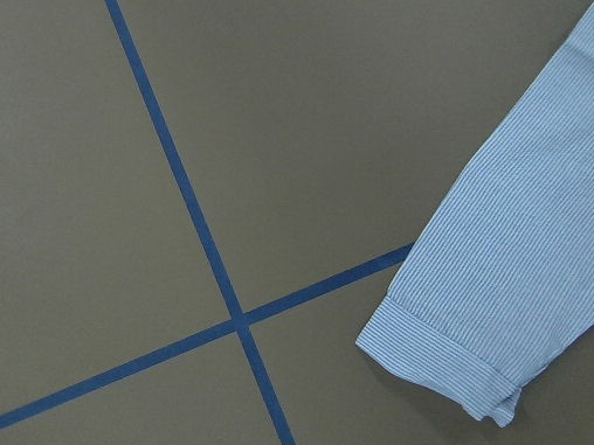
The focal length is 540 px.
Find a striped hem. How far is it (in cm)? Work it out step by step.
Pixel: (406, 345)
Opposite edges: (429, 386), (457, 344)
Apparent size = √((457 − 429)² + (386 − 344)²) = 50 px
True size ≈ 3.6 cm
Distance = focal length × true size / apparent size = 540 × 3.6 / 50 = 38.9 cm
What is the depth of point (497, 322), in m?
0.39
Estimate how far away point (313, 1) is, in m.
0.46
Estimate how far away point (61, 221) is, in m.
0.46
